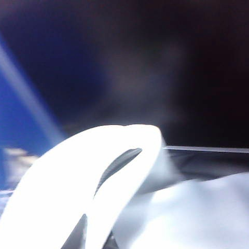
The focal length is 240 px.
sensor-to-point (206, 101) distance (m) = 0.31
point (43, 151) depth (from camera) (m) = 0.78
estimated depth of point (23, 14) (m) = 0.34
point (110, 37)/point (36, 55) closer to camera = point (110, 37)
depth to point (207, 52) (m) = 0.27
